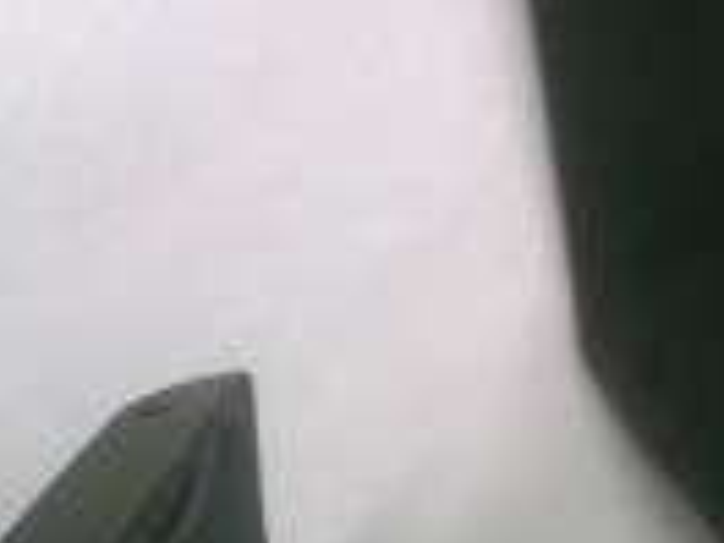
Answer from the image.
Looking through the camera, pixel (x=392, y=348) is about 15 cm away.
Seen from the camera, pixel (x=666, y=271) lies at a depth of 15 cm.
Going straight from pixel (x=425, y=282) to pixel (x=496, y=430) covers 2 cm.
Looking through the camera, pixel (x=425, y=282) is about 15 cm away.
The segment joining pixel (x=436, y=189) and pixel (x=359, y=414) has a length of 4 cm.
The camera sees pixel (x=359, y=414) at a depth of 14 cm.
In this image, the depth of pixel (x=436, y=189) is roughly 16 cm.
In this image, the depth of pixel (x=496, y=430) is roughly 14 cm.
